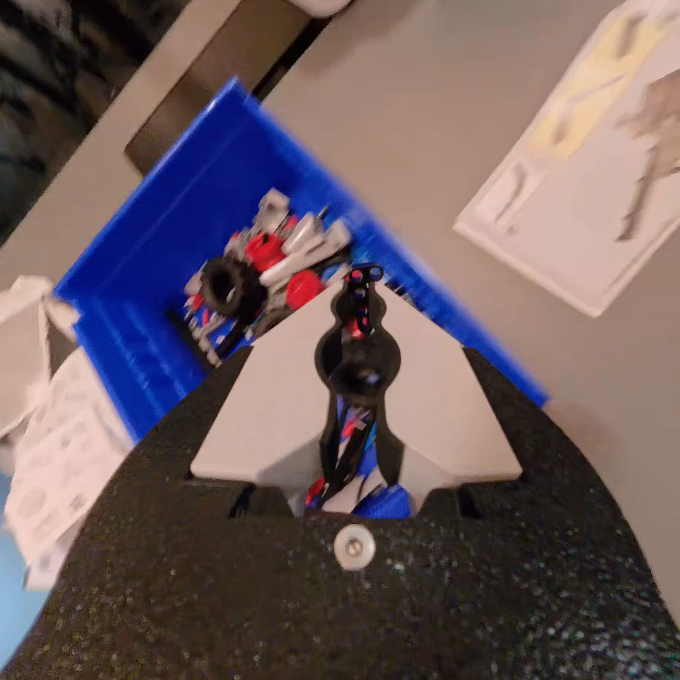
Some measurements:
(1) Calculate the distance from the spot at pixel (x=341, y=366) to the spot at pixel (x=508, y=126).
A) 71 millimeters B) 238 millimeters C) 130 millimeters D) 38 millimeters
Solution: B
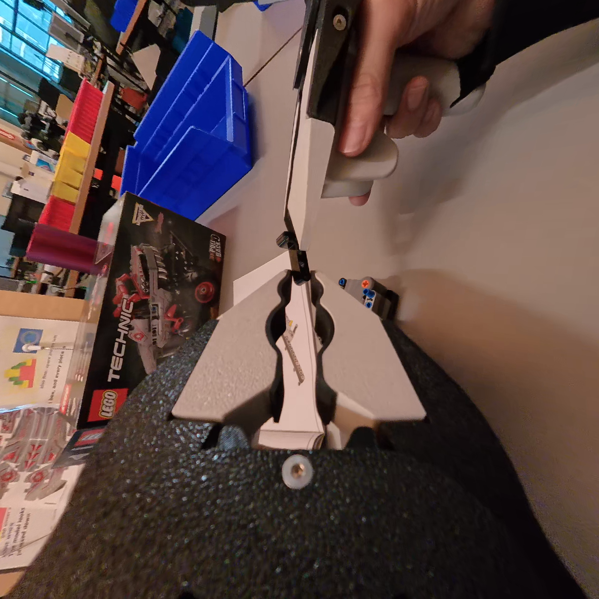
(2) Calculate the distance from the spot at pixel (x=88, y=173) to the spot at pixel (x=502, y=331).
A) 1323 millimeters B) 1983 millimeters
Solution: B
